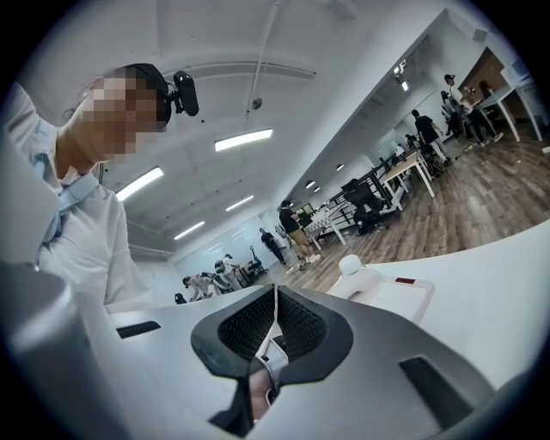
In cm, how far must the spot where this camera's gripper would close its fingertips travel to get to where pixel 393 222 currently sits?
282.3

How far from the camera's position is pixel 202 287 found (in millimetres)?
2603

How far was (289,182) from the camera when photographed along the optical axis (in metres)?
4.55

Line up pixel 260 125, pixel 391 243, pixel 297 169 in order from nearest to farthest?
pixel 391 243, pixel 260 125, pixel 297 169

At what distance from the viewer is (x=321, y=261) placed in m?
2.58

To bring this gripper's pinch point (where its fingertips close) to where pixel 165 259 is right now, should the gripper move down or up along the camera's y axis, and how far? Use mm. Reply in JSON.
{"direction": "down", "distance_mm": 1466}

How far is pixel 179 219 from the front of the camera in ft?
14.24

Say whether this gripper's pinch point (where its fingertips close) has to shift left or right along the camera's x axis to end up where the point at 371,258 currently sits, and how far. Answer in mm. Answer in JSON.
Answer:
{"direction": "right", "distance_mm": 1360}

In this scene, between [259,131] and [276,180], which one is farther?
[276,180]

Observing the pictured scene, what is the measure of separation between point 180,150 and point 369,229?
167.28 inches

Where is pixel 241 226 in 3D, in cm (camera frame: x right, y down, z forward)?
(-150.2, 20.3, 545.9)

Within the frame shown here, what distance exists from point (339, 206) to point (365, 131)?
16.202 ft

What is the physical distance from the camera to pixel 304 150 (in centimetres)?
328.0

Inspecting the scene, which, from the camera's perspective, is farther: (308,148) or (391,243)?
(308,148)

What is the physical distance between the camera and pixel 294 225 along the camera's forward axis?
113.46 inches

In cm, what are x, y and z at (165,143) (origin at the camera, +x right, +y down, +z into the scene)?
(-208.5, -147.0, 178.0)

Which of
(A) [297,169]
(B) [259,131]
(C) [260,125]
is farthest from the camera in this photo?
(A) [297,169]

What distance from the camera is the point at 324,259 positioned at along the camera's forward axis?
8.434 ft

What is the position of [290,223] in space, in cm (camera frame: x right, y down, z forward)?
(33.3, 2.8, 287.4)

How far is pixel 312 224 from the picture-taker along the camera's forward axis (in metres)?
3.15

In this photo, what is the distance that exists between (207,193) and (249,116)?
9.893 ft

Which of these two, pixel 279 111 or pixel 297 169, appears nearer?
pixel 279 111

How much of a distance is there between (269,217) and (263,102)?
4.45m

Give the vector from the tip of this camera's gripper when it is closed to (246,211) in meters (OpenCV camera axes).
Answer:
(-1.320, -0.495, 5.568)

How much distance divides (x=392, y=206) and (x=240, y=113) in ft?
12.37

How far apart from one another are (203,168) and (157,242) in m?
3.79

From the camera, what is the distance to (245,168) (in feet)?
14.45
